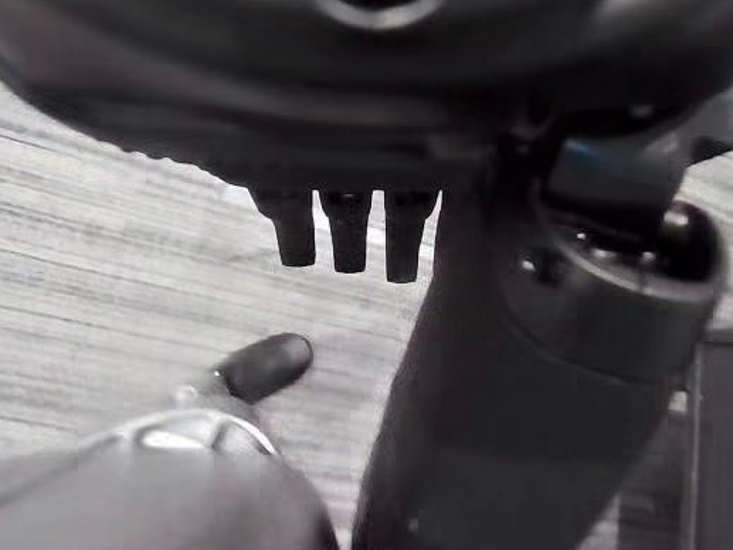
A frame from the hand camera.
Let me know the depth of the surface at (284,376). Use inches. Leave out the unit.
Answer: 22
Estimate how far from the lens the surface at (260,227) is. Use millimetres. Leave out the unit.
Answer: 596
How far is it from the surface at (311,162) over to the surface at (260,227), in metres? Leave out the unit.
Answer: 0.55
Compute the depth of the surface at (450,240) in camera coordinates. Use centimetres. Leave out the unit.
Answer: 6
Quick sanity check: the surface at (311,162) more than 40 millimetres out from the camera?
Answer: Yes
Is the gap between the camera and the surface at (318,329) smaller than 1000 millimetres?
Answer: Yes
